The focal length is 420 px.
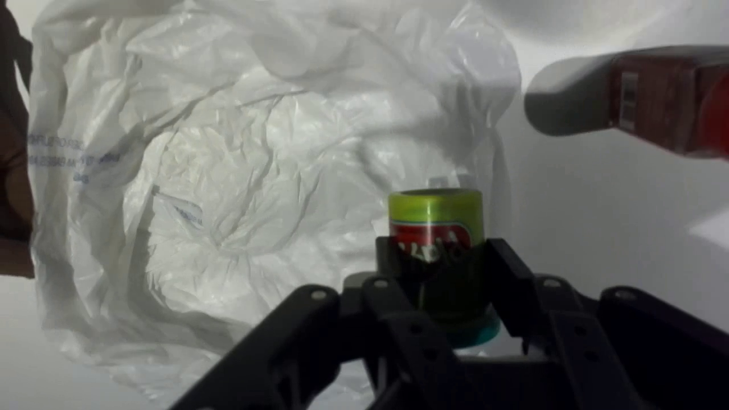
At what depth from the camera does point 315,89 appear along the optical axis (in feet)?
0.84

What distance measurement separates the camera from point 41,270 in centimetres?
27.0

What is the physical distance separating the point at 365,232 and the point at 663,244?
208mm

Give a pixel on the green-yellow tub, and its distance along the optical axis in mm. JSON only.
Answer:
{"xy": [435, 208], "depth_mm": 150}

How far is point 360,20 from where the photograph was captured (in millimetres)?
212

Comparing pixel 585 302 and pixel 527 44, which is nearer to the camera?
pixel 585 302

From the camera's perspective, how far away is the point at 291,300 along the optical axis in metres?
0.12

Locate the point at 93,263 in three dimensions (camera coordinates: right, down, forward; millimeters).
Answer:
(-186, 38, 284)

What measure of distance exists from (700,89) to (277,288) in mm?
284

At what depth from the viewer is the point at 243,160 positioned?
29.3cm

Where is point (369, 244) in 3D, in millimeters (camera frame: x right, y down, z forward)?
(2, 27, 310)

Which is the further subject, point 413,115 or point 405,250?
point 413,115

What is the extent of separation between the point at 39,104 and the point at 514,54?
0.28 metres

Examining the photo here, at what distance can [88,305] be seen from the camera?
0.937ft

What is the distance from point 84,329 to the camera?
0.895 ft

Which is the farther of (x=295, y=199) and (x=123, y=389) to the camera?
(x=123, y=389)

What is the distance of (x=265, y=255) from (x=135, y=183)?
10.6cm

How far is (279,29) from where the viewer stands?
0.739 ft
